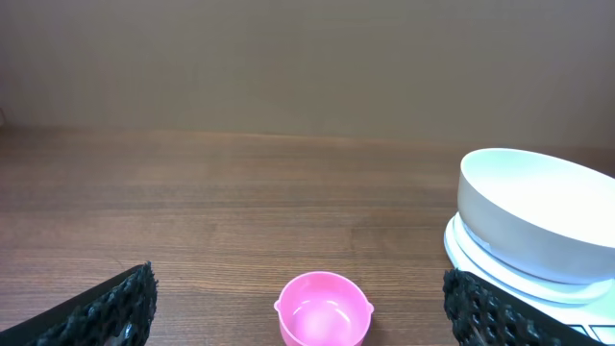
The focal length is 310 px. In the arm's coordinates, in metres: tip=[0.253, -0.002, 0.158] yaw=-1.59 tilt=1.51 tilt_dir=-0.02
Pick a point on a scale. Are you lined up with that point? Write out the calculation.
Scale: at (579, 304)
Where the gripper would land if lowered straight down: below the image
Error right in the image ≈ 0.249 m
Error up in the image ≈ 0.116 m
Image right, in the arm's axes = (cos(yaw), sin(yaw)) = (cos(-1.59), sin(-1.59)) = (-0.019, -1.000)
Image up, in the arm's axes = (-sin(yaw), cos(yaw)) = (1.000, -0.019)
Move = error right × image right + error up × image up = 0.249 × (-0.019, -1.000) + 0.116 × (1.000, -0.019) = (0.111, -0.251) m
New position = tip + move = (0.253, -0.002) + (0.111, -0.251) = (0.364, -0.253) m
Length of the move = √(0.111² + (-0.251)²) = 0.274 m
Lined up (within 0.02 m)? 0.274 ≥ 0.02, so no
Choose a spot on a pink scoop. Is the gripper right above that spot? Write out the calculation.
Pink scoop: at (323, 307)
Where the gripper would land if lowered straight down: below the image
Error right in the image ≈ 0.022 m
Error up in the image ≈ 0.117 m
Image right, in the arm's axes = (cos(yaw), sin(yaw)) = (cos(-1.59), sin(-1.59)) = (-0.019, -1.000)
Image up, in the arm's axes = (-sin(yaw), cos(yaw)) = (1.000, -0.019)
Move = error right × image right + error up × image up = 0.022 × (-0.019, -1.000) + 0.117 × (1.000, -0.019) = (0.117, -0.024) m
New position = tip + move = (0.253, -0.002) + (0.117, -0.024) = (0.370, -0.026) m
Length of the move = √(0.117² + (-0.024)²) = 0.119 m
Lined up (within 0.02 m)? 0.119 ≥ 0.02, so no
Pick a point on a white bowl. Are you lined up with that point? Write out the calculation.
White bowl: at (536, 201)
Where the gripper would land if lowered straight down: below the image
Error right in the image ≈ 0.276 m
Error up in the image ≈ 0.236 m
Image right, in the arm's axes = (cos(yaw), sin(yaw)) = (cos(-1.59), sin(-1.59)) = (-0.019, -1.000)
Image up, in the arm's axes = (-sin(yaw), cos(yaw)) = (1.000, -0.019)
Move = error right × image right + error up × image up = 0.276 × (-0.019, -1.000) + 0.236 × (1.000, -0.019) = (0.231, -0.280) m
New position = tip + move = (0.253, -0.002) + (0.231, -0.280) = (0.484, -0.282) m
Length of the move = √(0.231² + (-0.280)²) = 0.363 m
Lined up (within 0.02 m)? 0.363 ≥ 0.02, so no
